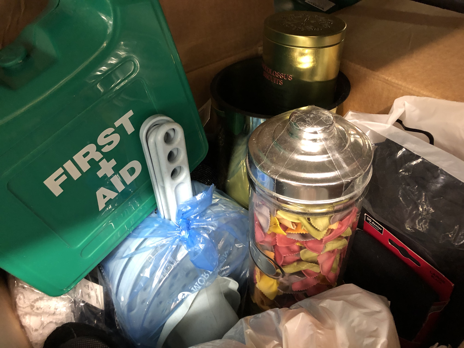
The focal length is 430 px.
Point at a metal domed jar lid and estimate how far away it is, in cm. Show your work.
Pixel: (310, 157)
Endpoints: (248, 151), (371, 163)
Size in the image = sqrt((371 - 248)**2 + (163 - 151)**2) = 124 px
Physical size ~ 10.5 cm
Distance = focal length * physical size / size in the image = 430 * 10.5 / 124 = 36.4 cm
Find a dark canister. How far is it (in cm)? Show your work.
Pixel: (301, 58)
Endpoints: (291, 109), (310, 12)
Size in the image = sqrt((310 - 291)**2 + (109 - 12)**2) = 99 px
Physical size ~ 10.3 cm
Distance = focal length * physical size / size in the image = 430 * 10.3 / 99 = 44.7 cm
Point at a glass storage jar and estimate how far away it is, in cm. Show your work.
Pixel: (303, 202)
Endpoints: (284, 306), (320, 107)
Size in the image = sqrt((320 - 284)**2 + (306 - 107)**2) = 202 px
Physical size ~ 17.9 cm
Distance = focal length * physical size / size in the image = 430 * 17.9 / 202 = 38.1 cm
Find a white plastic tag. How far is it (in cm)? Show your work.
Pixel: (90, 293)
Endpoints: (79, 282), (104, 306)
Size in the image = sqrt((104 - 79)**2 + (306 - 282)**2) = 35 px
Physical size ~ 3.6 cm
Distance = focal length * physical size / size in the image = 430 * 3.6 / 35 = 44.2 cm
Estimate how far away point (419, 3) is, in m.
0.596
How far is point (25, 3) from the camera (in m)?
0.429
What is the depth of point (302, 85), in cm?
45.9
